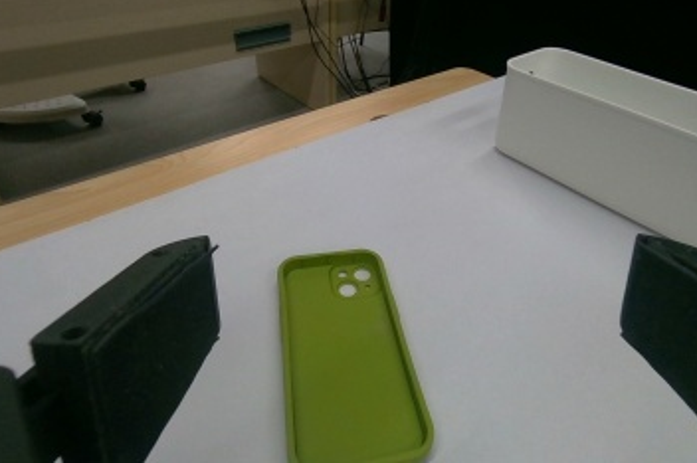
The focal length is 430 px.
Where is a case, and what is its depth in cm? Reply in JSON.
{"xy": [351, 353], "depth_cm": 26.5}
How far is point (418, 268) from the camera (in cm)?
32.8
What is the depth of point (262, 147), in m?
0.490
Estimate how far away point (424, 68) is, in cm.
149.1
